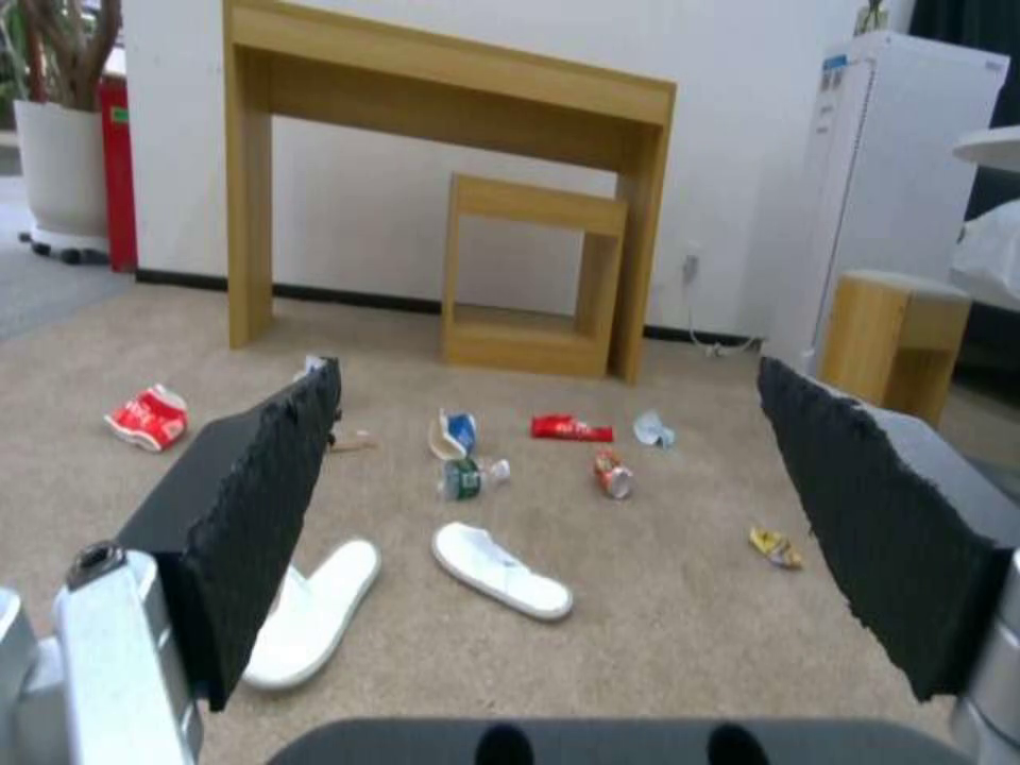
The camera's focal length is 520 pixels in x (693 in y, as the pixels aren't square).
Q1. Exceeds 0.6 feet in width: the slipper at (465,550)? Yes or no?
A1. no

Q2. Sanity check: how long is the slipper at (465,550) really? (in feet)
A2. approx. 0.8 feet

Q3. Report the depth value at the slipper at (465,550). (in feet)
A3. approx. 2.9 feet

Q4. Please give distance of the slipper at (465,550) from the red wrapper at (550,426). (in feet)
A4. approx. 1.7 feet

